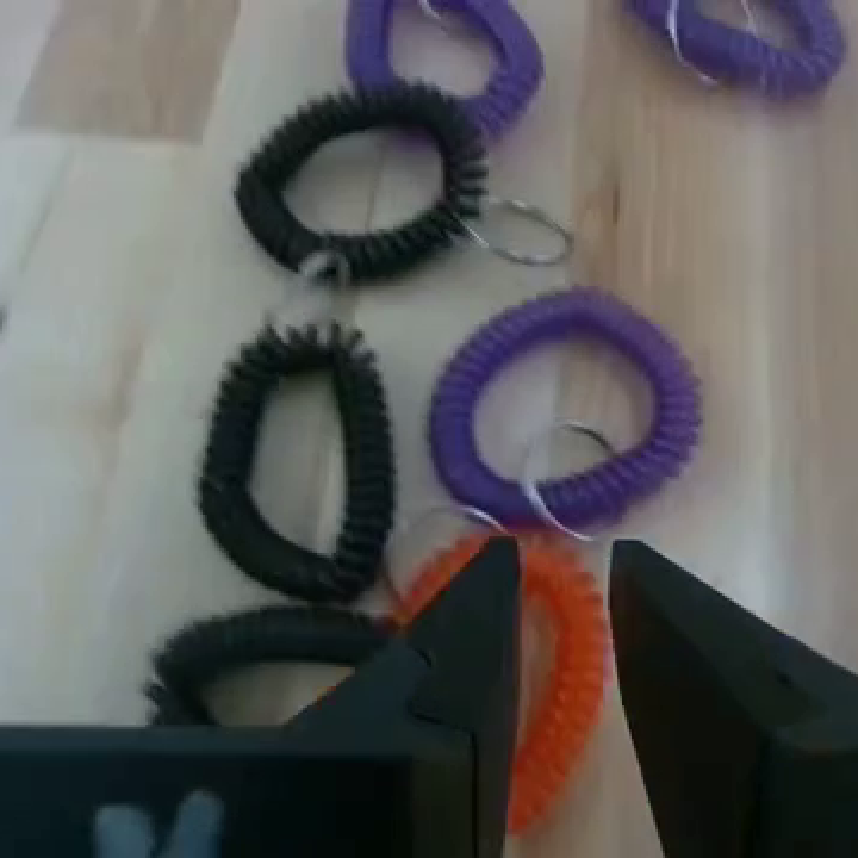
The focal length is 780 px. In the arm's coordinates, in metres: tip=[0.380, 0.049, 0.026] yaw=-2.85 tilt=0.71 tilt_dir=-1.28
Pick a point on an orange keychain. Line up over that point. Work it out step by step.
Orange keychain: at (561, 597)
Spot straight below the gripper: (547, 601)
Gap right in the picture ≈ 0.002 m
Gap up in the picture ≈ 0.000 m
Picture right, in the arm's axes = (cos(yaw), sin(yaw)) = (cos(-2.85), sin(-2.85)) = (-0.958, -0.287)
Picture up, in the arm's axes = (-sin(yaw), cos(yaw)) = (0.287, -0.958)
Move = gap right * picture right + gap up * picture up = 0.002 * (-0.958, -0.287) + 0.000 * (0.287, -0.958) = (-0.002, -0.001) m
Target = tip + move = (0.380, 0.049) + (-0.002, -0.001) = (0.378, 0.048) m
Distance to move = sqrt((-0.002)^2 + (-0.001)^2) = 0.002 m
Lined up before the move (within 0.02 m)? 0.002 < 0.02, so yes
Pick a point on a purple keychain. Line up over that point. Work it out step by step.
Purple keychain: at (580, 499)
Spot straight below the gripper: (547, 601)
Gap right in the picture ≈ 0.007 m
Gap up in the picture ≈ 0.019 m
Picture right, in the arm's axes = (cos(yaw), sin(yaw)) = (cos(-2.85), sin(-2.85)) = (-0.958, -0.287)
Picture up, in the arm's axes = (-sin(yaw), cos(yaw)) = (0.287, -0.958)
Move = gap right * picture right + gap up * picture up = 0.007 * (-0.958, -0.287) + 0.019 * (0.287, -0.958) = (-0.001, -0.020) m
Target = tip + move = (0.380, 0.049) + (-0.001, -0.020) = (0.379, 0.029) m
Distance to move = sqrt((-0.001)^2 + (-0.020)^2) = 0.02002 m
Lined up before the move (within 0.02 m)? 0.02002 >= 0.02, so no
